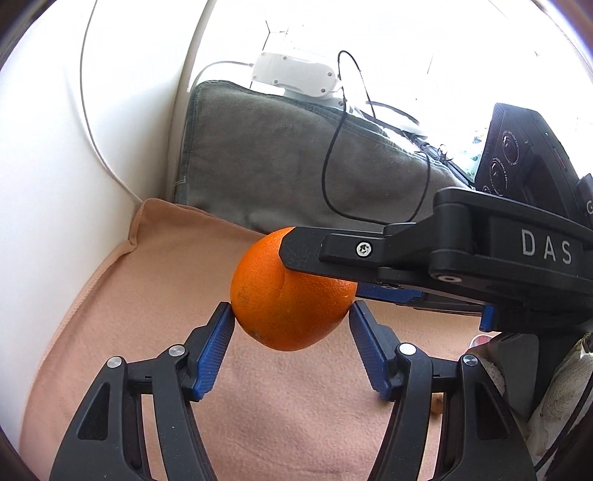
What's the camera depth reading for pixel (270, 296)?

Roughly 9.5 cm.

what depth is pixel (282, 66) at

I'd say 23.7 cm.

Find the distance between pixel (236, 413) and the peach cushion at (122, 315).

Roughly 13.3 cm.

How far do you reckon pixel (314, 416) is from pixel (282, 66)?

The distance is about 39.5 cm.

what depth is the peach cushion at (122, 315) at

It's roughly 16.2 cm from the lens.

